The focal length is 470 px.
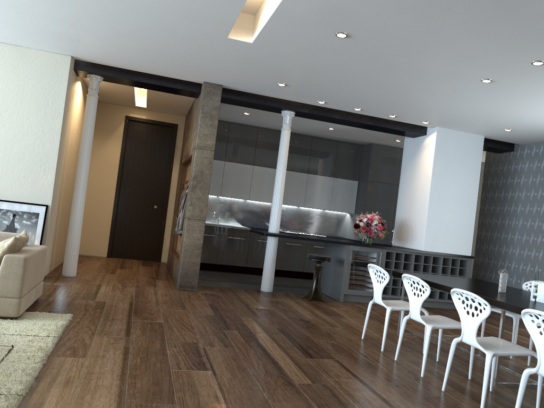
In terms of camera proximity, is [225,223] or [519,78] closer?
[519,78]

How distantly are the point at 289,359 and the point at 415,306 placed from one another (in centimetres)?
123

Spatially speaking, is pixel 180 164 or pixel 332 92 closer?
pixel 332 92

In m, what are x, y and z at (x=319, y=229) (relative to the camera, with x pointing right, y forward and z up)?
(1.05, 10.49, -0.57)

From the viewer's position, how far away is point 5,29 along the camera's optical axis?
5.53 meters

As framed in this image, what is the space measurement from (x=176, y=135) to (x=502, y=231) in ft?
21.2

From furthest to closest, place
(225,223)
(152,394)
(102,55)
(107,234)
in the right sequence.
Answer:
(225,223)
(107,234)
(102,55)
(152,394)

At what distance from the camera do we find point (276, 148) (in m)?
9.83

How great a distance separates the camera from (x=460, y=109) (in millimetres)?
6583

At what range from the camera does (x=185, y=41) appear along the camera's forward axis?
5196 mm

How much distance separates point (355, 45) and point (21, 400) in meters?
4.06

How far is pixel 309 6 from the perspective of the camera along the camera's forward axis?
13.0ft

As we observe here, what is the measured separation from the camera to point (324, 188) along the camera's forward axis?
399 inches

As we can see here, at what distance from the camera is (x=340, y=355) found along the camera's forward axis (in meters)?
4.36

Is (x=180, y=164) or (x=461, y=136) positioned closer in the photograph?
(x=461, y=136)

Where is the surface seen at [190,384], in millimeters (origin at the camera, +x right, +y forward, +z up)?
(-554, 3201, -1229)

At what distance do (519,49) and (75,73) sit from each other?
5.64 meters

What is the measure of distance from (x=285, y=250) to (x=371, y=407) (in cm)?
631

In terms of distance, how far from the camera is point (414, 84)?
5705 mm

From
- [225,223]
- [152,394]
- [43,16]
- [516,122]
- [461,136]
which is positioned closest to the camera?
[152,394]

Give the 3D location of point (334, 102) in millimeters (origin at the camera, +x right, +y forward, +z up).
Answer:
(937, 7011, 1514)

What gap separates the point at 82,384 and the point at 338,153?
8.01m

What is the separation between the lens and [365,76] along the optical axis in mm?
5628
